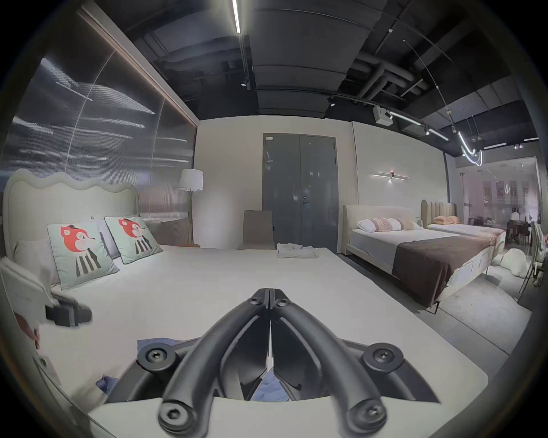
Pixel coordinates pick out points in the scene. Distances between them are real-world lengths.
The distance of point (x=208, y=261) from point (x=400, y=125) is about 4846 millimeters.
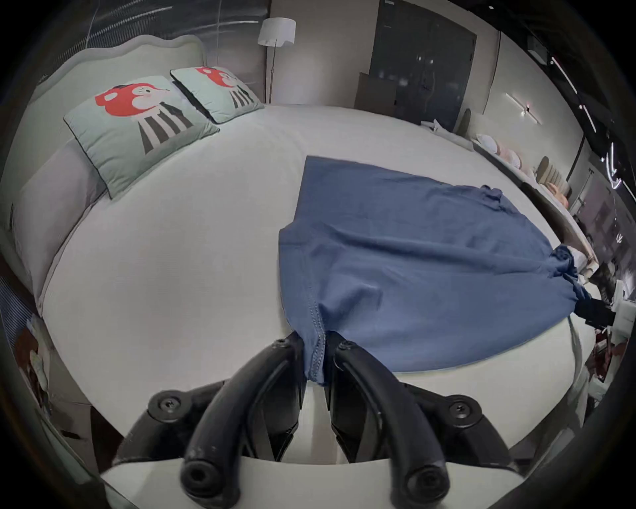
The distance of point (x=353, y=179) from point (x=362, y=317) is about 217 millimeters.
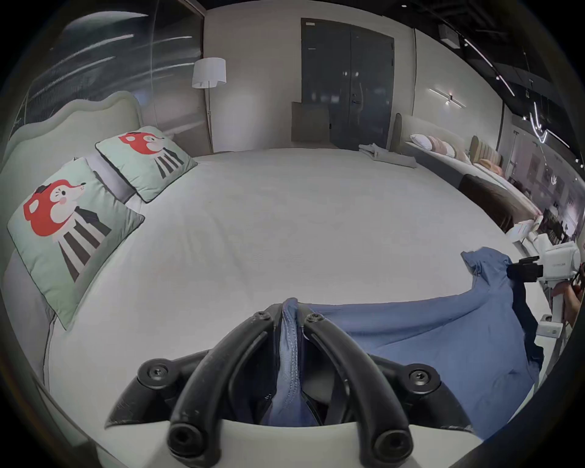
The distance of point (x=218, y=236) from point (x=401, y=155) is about 1058 millimeters.
